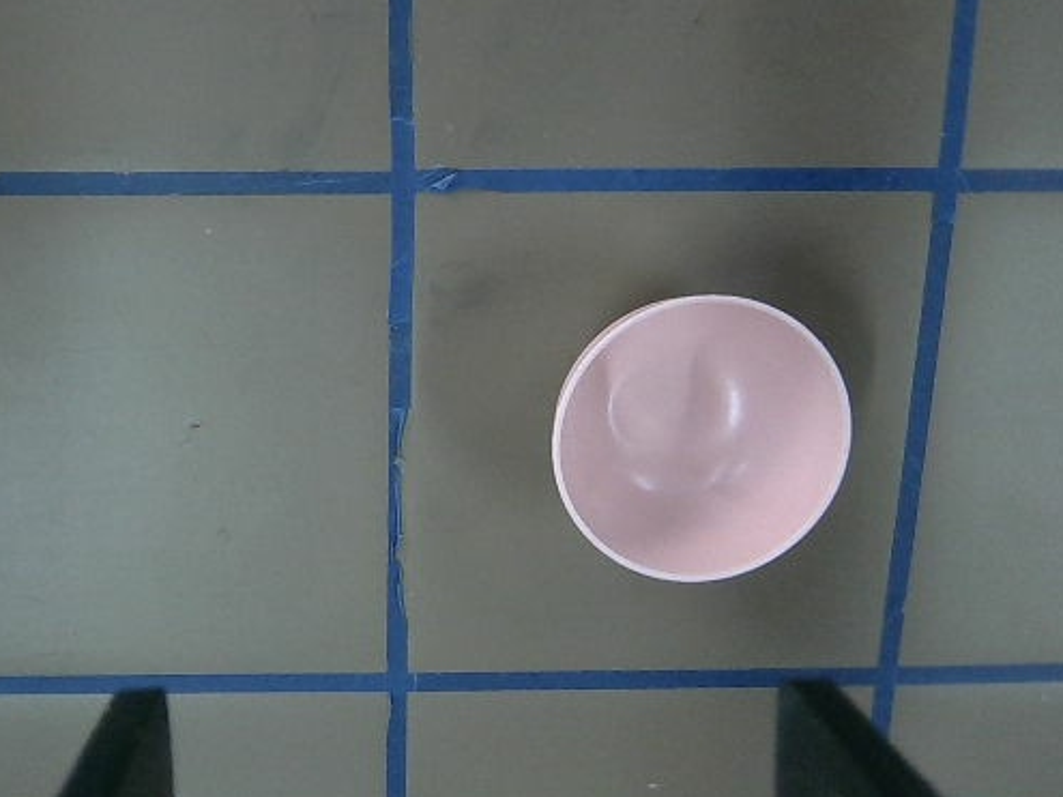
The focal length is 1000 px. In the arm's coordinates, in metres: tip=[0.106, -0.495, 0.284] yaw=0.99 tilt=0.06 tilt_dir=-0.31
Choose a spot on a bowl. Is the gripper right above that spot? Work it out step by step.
Bowl: pixel (701, 439)
Spot straight below the gripper: (414, 373)
Offset right in the picture ≈ 0.129 m
Offset up in the picture ≈ -0.034 m
Picture right, in the arm's axes = (cos(yaw), sin(yaw)) = (cos(0.99), sin(0.99)) = (0.549, 0.836)
Picture up, in the arm's axes = (-sin(yaw), cos(yaw)) = (-0.836, 0.549)
Move = offset right · picture right + offset up · picture up = 0.129 · (0.549, 0.836) + (-0.034) · (-0.836, 0.549) = (0.099, 0.089) m
New position = tip + move = (0.106, -0.495) + (0.099, 0.089) = (0.205, -0.406) m
Length of the move = √(0.099² + 0.089²) = 0.133 m
Lined up (within 0.02 m)? 0.133 ≥ 0.02, so no
